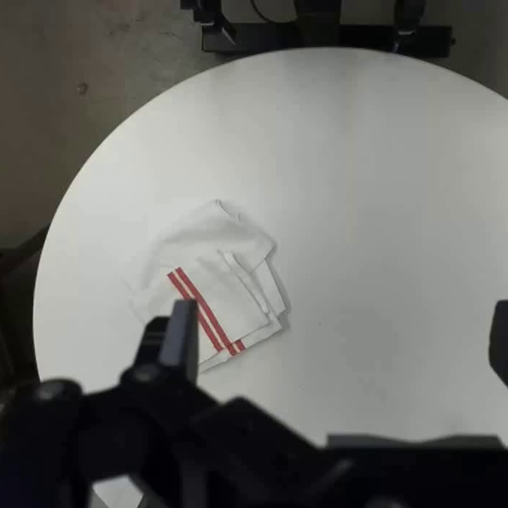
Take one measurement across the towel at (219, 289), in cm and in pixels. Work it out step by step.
Real span: about 22.0 cm
Endpoints: (162, 238), (271, 335)
Span in pixels = sqrt((271 - 162)^2 + (335 - 238)^2) = 146 px
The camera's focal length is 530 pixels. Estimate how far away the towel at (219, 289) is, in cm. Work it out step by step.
Depth = focal length * real span / span in pixels = 530 * 22.0 / 146 = 79.9 cm
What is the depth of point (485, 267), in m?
0.727
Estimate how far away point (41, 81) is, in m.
1.673
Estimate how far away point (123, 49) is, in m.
1.600
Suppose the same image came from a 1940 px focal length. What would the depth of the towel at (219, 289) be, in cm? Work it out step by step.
Depth = focal length * real span / span in pixels = 1940 * 22.0 / 146 = 292.3 cm
